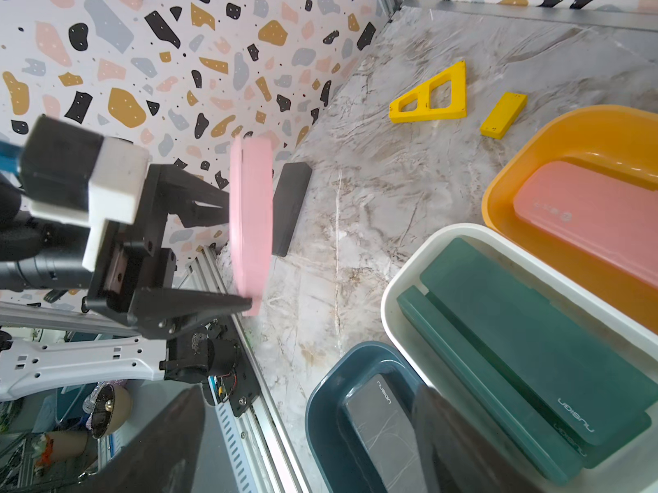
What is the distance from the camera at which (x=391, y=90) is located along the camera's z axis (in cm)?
55.0

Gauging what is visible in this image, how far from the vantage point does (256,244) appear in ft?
0.533

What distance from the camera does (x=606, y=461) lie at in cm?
26.1

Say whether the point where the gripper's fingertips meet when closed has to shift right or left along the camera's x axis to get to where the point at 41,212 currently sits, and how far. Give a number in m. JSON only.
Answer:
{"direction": "left", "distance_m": 0.135}

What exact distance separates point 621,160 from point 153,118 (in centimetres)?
71.1

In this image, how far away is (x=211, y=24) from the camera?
0.495 metres

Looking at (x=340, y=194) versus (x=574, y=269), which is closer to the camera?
(x=574, y=269)

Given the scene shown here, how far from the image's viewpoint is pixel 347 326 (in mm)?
449

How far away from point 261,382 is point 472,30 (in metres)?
0.691

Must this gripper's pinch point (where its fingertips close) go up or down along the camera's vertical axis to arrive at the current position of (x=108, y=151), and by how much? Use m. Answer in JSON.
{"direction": "up", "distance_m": 0.093}

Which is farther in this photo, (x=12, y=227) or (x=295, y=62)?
(x=295, y=62)

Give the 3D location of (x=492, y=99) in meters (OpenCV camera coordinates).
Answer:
(0.246, -0.209, 0.439)

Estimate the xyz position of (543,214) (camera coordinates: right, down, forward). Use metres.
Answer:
(0.244, -0.034, 0.335)

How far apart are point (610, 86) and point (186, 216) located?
513 millimetres

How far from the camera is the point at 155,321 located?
174 mm

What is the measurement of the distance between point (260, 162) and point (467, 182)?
0.359 metres

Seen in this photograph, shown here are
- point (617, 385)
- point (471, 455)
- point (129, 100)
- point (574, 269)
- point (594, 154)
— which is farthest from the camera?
point (129, 100)

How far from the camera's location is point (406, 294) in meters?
0.343

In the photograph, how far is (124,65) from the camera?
458mm

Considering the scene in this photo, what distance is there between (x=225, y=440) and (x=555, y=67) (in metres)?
0.767

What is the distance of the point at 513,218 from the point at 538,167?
62 millimetres

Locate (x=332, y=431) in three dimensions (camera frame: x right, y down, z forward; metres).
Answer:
(0.004, 0.240, 0.387)

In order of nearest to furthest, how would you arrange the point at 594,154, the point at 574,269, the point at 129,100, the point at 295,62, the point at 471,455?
the point at 471,455 < the point at 574,269 < the point at 594,154 < the point at 129,100 < the point at 295,62

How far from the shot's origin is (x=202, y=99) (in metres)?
0.552

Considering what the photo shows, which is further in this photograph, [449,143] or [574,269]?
[449,143]

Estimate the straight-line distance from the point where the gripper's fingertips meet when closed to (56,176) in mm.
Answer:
138

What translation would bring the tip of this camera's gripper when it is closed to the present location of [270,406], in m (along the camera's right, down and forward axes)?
(-0.097, 0.210, 0.383)
